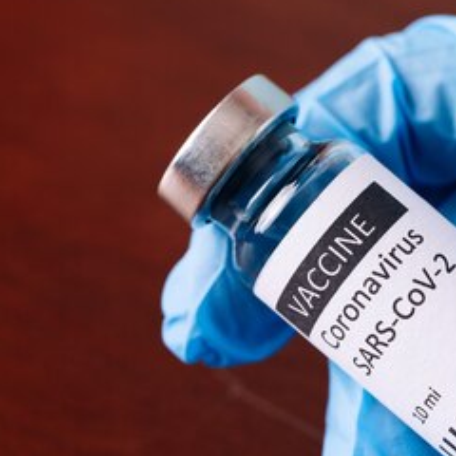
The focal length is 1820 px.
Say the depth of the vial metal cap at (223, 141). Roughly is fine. 23 centimeters.
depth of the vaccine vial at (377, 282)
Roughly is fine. 22 centimeters.
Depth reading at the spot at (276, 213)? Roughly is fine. 23 centimeters.
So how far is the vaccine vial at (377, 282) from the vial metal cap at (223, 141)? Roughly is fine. 3 centimeters.
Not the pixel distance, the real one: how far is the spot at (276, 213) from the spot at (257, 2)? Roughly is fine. 11 centimeters.
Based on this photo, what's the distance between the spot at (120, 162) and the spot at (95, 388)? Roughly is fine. 5 centimeters.
